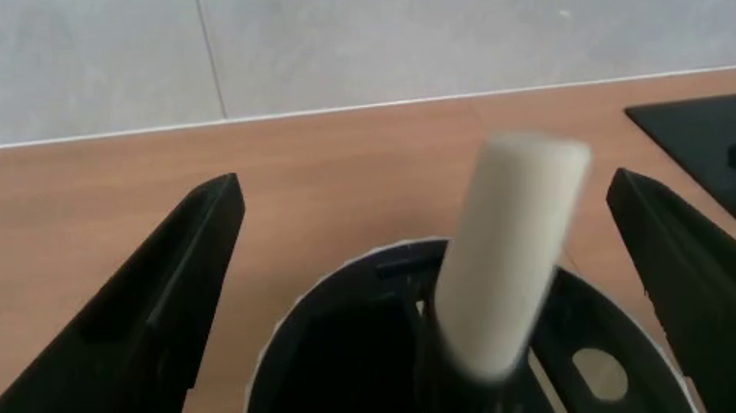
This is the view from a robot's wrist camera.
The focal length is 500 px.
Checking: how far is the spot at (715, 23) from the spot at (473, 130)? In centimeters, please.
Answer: 45.9 centimeters
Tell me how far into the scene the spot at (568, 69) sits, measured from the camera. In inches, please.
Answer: 29.7 inches
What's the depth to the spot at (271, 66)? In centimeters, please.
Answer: 64.8 centimeters
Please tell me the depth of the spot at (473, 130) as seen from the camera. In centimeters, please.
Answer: 65.9 centimeters
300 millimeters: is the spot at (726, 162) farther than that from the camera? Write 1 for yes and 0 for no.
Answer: 1
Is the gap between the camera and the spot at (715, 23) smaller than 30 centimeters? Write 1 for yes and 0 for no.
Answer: 0
